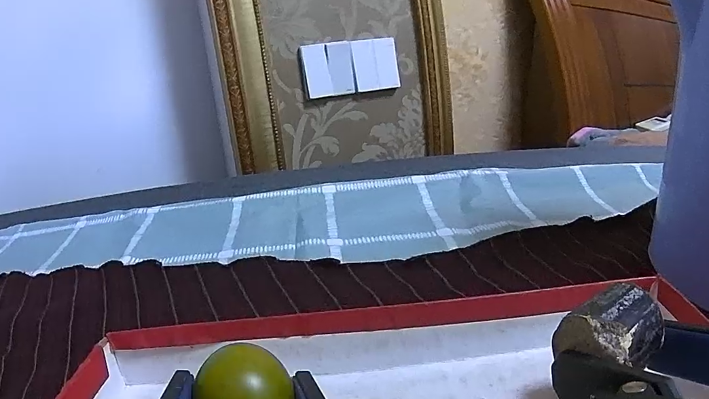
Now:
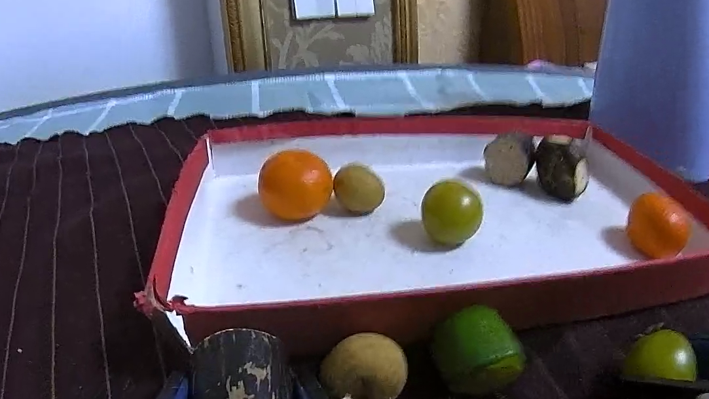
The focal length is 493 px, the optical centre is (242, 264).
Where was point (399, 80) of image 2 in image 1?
[414, 190]
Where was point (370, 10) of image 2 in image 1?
[395, 82]
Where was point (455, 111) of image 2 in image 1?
[476, 247]
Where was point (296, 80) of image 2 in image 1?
[288, 194]
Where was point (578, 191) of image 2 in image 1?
out of view
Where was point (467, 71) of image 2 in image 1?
[500, 168]
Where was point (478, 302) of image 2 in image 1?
out of view
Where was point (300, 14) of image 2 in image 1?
[314, 94]
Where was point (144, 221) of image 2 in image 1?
out of view
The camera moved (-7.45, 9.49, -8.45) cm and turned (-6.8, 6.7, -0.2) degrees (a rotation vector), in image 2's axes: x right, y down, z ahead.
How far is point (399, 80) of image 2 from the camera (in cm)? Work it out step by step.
In image 1: (414, 190)
Lens distortion: too large to triangulate
Depth ~ 53.4 cm
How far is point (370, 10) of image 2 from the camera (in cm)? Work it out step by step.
In image 1: (395, 82)
Lens distortion: too large to triangulate
Depth ~ 84.3 cm
